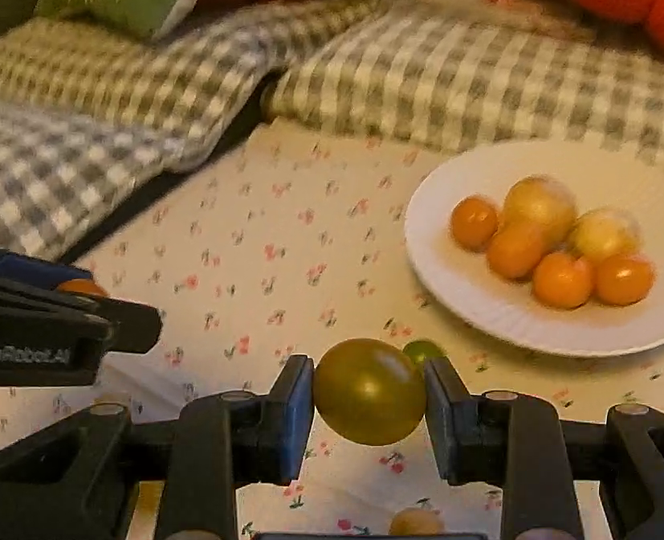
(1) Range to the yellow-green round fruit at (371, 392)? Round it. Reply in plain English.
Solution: 14 cm, roughly.
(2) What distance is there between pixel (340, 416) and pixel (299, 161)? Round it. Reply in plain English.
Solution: Around 41 cm, point to point.
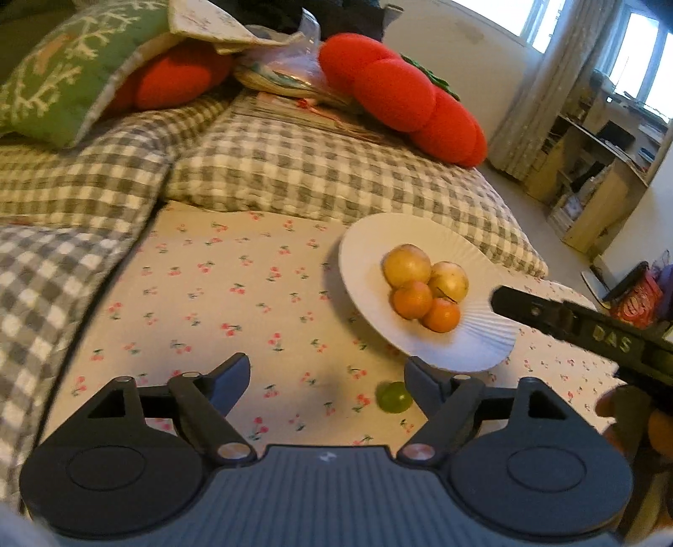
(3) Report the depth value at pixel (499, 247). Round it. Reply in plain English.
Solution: Around 43 cm.
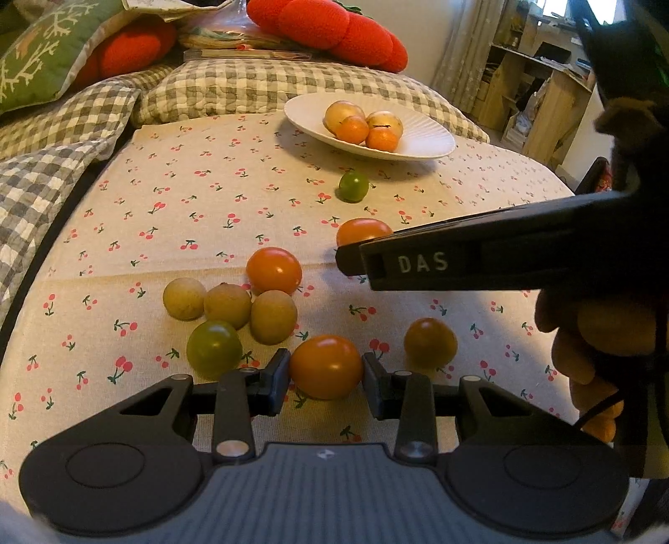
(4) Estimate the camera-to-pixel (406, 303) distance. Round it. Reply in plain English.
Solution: About 21 cm from the camera.
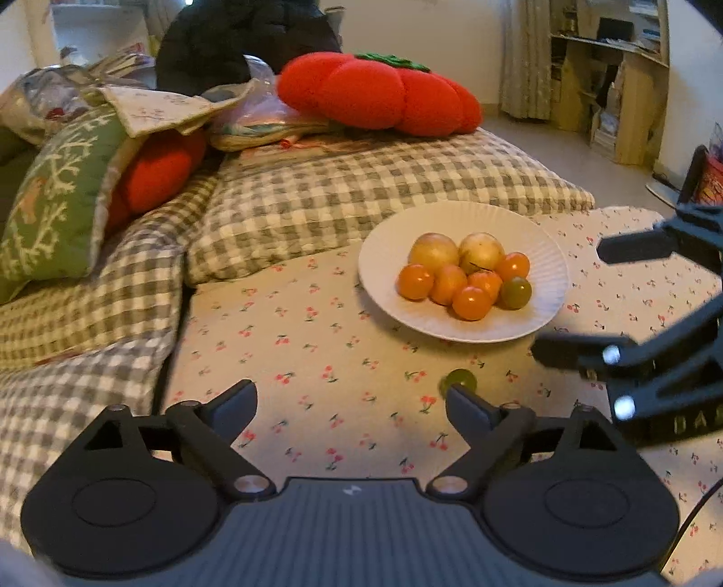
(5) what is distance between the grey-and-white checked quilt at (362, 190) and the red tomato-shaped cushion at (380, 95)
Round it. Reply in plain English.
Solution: Approximately 16 cm.
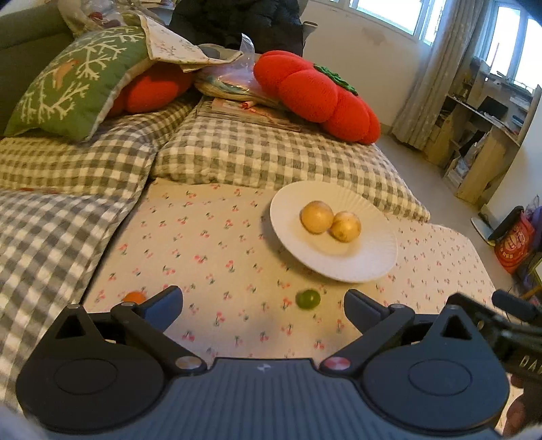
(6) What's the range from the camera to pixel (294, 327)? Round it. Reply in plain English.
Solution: Its depth is about 29 cm.
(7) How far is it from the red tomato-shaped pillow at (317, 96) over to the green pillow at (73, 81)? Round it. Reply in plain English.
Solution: Best guess: 50 cm.
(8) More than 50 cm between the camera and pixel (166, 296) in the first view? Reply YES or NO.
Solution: NO
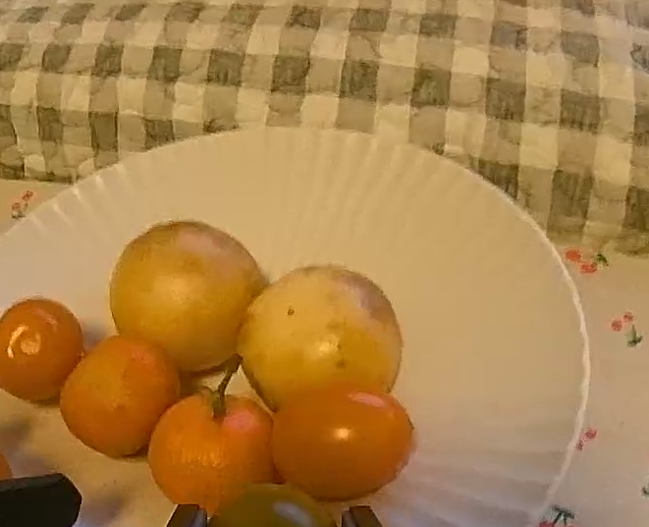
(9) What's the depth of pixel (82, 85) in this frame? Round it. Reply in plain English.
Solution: It's about 33 cm away.
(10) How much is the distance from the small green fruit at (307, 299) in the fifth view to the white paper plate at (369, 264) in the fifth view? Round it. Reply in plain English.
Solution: It comes to 12 cm.
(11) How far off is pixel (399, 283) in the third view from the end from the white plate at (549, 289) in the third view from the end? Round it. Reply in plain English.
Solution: roughly 15 cm
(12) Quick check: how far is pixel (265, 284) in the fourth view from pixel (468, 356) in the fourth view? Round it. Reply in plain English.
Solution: About 24 cm.
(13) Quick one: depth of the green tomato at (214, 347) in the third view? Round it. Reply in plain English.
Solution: About 15 cm from the camera.
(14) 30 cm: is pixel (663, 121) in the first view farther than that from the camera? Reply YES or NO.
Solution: YES
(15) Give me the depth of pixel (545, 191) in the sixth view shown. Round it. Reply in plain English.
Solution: It's 29 cm away.
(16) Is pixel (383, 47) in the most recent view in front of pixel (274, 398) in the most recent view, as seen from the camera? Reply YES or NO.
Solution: NO
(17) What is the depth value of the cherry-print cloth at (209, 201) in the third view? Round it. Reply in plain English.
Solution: Estimated at 26 cm.
